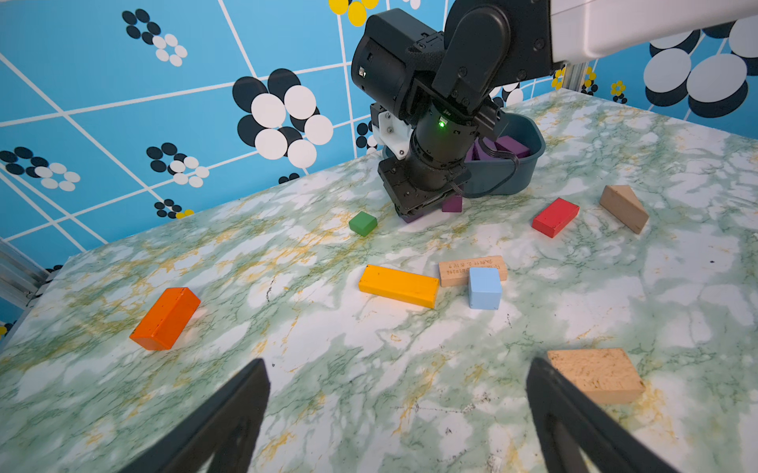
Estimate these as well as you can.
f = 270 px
Left/right direction to push the orange block at (162, 326) to the yellow bar: right.
Compared with the green cube at (361, 222), the jaws are further to the right in the image.
The yellow bar sits, compared with the red block at (561, 211), to the left in the photo.
Left/right direction to push the pale blue cube at (485, 289) to the green cube at (361, 222): left.
